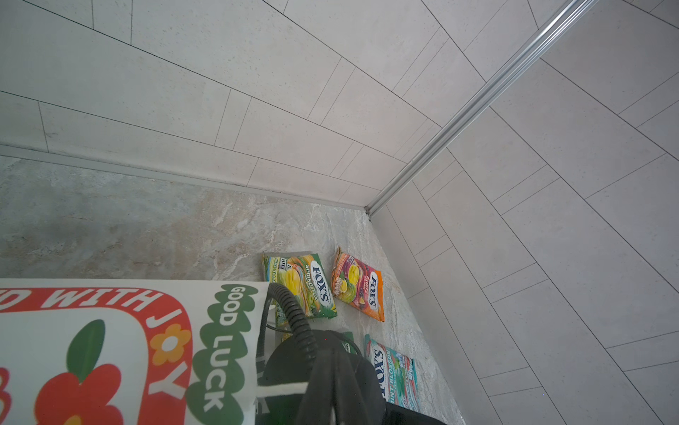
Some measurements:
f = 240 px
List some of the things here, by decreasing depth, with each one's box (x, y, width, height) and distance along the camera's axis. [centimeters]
orange candy bag: [332, 248, 52, 74], 55.6 cm
green candy bag: [262, 253, 75, 73], 48.6 cm

